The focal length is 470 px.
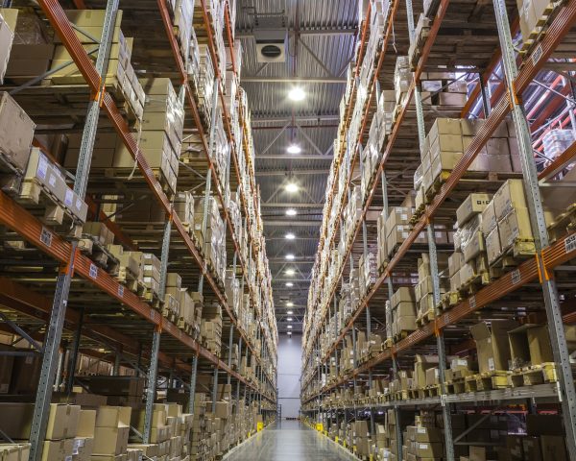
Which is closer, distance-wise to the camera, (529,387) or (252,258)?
(529,387)

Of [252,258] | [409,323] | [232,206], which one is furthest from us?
[252,258]

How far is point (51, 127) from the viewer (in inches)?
194

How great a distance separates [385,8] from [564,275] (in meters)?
5.20

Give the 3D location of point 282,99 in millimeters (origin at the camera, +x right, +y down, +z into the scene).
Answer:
(-175, -4355, 15617)

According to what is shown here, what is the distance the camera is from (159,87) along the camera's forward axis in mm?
5379

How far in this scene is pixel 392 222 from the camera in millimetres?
7027

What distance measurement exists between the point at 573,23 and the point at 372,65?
511 cm

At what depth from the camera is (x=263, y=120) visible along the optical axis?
1617 centimetres

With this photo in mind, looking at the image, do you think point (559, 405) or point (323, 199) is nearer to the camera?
point (559, 405)

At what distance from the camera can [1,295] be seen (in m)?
4.83

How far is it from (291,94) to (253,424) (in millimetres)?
11529

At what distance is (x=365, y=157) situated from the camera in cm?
916

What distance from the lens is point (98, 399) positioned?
5.04m

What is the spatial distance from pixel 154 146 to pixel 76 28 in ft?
5.20

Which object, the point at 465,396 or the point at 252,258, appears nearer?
the point at 465,396

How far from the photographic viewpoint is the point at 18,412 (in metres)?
3.21

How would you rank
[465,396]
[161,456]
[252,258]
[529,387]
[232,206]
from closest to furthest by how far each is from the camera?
[529,387], [465,396], [161,456], [232,206], [252,258]

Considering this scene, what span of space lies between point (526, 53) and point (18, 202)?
145 inches

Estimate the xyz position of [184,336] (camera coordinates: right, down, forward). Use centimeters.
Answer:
(-151, 155, 687)

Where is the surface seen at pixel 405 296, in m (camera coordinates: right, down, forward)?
(1.66, 0.93, 6.63)

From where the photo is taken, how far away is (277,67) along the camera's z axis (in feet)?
46.9

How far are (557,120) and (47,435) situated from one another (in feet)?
36.1
